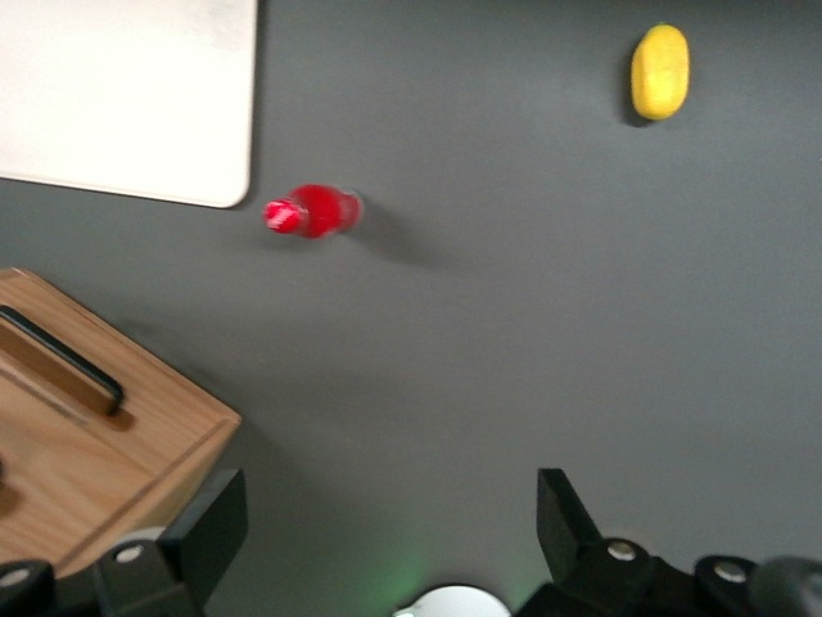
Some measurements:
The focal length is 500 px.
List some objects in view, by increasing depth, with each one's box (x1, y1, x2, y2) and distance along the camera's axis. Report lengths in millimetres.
wooden drawer box: [0, 270, 240, 576], 431 mm
red bottle: [263, 184, 362, 238], 433 mm
yellow oval object: [631, 23, 690, 120], 465 mm
white rectangular board: [0, 0, 257, 208], 557 mm

